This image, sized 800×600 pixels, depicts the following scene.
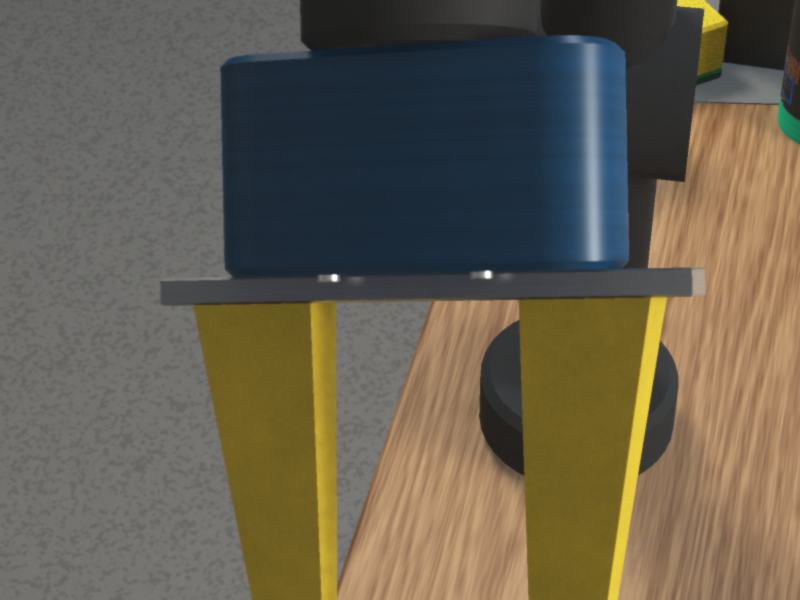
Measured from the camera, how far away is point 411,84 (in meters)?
0.413

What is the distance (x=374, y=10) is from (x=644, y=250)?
0.447 m

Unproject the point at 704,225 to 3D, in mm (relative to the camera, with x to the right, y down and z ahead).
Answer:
(157, -38, 1031)

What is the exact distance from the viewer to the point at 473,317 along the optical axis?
38.67 inches

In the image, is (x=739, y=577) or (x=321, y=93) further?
(x=739, y=577)

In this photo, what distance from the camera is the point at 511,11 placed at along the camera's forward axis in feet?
1.357

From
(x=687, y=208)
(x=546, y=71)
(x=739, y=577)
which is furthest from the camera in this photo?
(x=687, y=208)

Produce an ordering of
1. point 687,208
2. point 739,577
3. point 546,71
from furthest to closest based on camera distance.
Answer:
point 687,208 > point 739,577 > point 546,71

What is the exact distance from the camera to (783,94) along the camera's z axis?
3.525ft

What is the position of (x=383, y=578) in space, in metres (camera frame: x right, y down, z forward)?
(-0.007, 0.120, 0.864)

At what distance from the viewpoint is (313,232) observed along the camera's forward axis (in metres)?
0.421

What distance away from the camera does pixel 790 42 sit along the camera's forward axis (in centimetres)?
105.3

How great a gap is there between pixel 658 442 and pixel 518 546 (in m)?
0.081

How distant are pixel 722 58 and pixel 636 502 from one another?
1.051 ft

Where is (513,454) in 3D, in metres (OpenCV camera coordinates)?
(0.051, 0.069, 0.897)

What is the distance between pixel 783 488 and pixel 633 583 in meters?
0.090

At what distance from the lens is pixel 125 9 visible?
7.507 feet

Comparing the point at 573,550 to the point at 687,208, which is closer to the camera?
the point at 573,550

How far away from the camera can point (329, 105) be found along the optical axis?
0.420 meters

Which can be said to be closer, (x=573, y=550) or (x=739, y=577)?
(x=573, y=550)

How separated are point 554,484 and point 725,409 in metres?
0.534

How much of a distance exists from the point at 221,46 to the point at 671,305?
4.337 ft

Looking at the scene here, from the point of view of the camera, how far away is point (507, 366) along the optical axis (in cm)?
90.8
